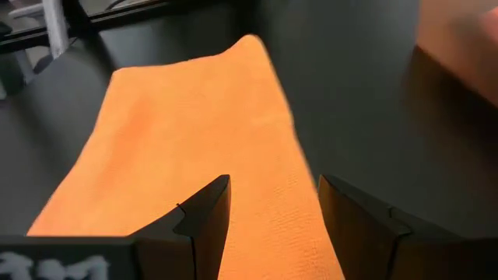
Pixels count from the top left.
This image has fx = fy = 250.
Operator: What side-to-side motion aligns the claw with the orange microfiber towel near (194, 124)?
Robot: 6.2 cm left
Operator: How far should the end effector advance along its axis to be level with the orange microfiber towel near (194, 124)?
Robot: about 13.4 cm
